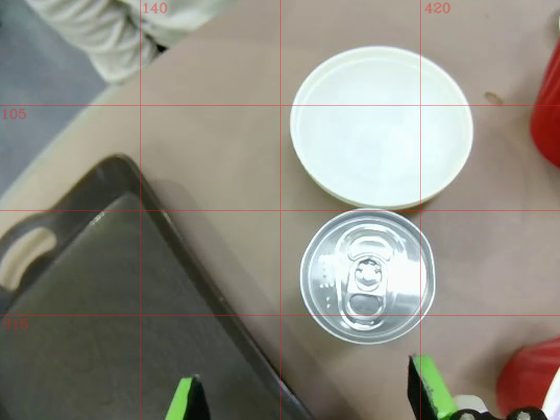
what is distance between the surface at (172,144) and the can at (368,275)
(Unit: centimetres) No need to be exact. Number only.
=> 22
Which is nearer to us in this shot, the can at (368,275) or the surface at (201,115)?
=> can at (368,275)
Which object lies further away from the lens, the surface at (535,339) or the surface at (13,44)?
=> surface at (13,44)
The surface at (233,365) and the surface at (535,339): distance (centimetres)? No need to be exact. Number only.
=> 21
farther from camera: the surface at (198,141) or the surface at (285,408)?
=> surface at (198,141)
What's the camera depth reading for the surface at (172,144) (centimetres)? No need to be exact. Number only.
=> 30
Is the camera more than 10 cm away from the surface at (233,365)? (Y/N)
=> Y
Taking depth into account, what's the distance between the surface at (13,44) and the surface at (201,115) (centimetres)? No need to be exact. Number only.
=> 215
